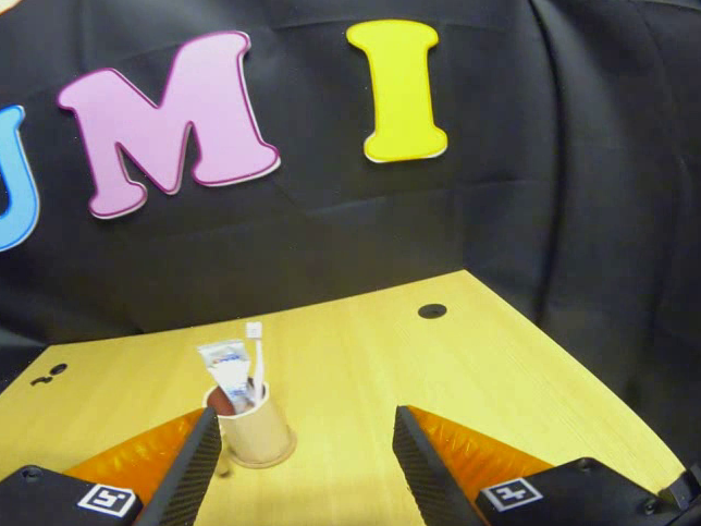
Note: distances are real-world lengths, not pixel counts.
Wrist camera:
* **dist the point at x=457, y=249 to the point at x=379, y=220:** 20.6 cm
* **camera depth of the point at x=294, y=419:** 41.5 cm
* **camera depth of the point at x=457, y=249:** 74.8 cm
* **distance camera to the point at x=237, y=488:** 30.2 cm
